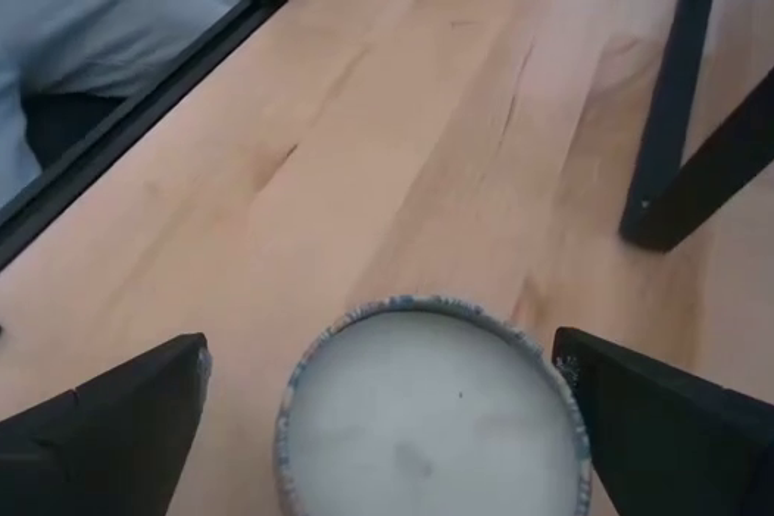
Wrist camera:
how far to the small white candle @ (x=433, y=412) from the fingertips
0.020 m
